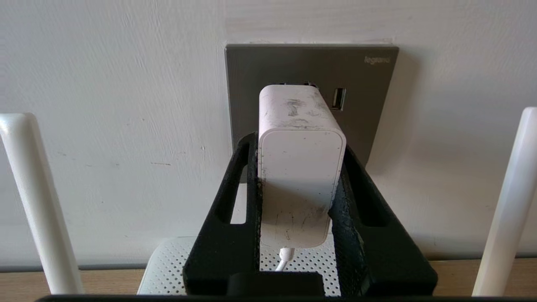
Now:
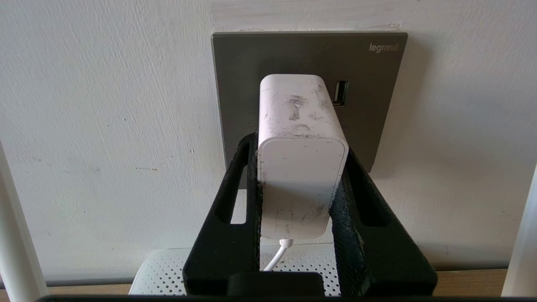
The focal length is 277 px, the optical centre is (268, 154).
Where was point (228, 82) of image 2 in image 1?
[239, 88]
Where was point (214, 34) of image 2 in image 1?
[227, 46]
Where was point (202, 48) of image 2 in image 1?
[215, 57]
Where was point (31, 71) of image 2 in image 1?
[61, 75]
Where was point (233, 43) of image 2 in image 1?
[243, 54]
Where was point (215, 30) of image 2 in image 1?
[228, 42]
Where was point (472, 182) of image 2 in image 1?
[457, 179]
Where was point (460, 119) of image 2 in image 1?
[446, 122]
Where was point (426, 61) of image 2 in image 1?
[415, 70]
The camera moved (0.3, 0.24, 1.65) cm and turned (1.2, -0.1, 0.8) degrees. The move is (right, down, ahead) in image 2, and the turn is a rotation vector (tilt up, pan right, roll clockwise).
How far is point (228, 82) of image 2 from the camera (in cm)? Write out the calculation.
Match in image 1: (239, 88)
Lens distortion: small
Corrected for the turn = (239, 88) rotated by (-1.2, 0.1, -0.8) degrees = (239, 95)
Parallax in y = 95 − 82 = 13 px
Pixels from centre = 95 − 154 = -59 px
Depth = (focal length × move down − pixels from centre × move ahead) / parallax = (277 × 0.24 − (-59) × 1.65) / 13 = (66.48 − (-97.35)) / 13 = 163.83 / 13 = 12.6 cm
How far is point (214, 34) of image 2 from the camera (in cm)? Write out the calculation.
Match in image 1: (227, 46)
Lens distortion: small
Corrected for the turn = (227, 46) rotated by (-1.2, 0.1, -0.8) degrees = (226, 53)
Parallax in y = 53 − 34 = 19 px
Pixels from centre = 53 − 154 = -101 px
Depth = (focal length × move down − pixels from centre × move ahead) / parallax = (277 × 0.24 − (-101) × 1.65) / 19 = (66.48 − (-166.65)) / 19 = 233.13 / 19 = 12.3 cm
